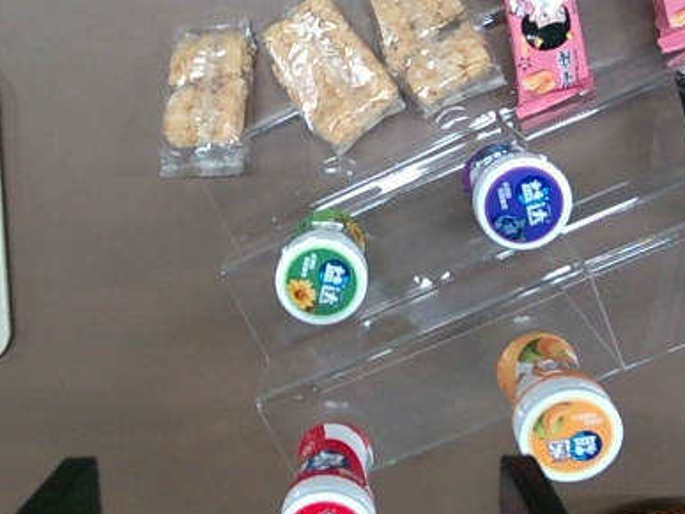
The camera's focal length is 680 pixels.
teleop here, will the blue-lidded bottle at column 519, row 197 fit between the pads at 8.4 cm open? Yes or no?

yes

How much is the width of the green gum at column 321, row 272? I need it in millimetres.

~53 mm

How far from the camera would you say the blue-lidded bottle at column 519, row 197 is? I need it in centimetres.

~39.2 cm

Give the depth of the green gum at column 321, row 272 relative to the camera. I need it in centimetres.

~40.4 cm

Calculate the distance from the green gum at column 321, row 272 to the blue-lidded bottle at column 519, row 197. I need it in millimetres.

~123 mm

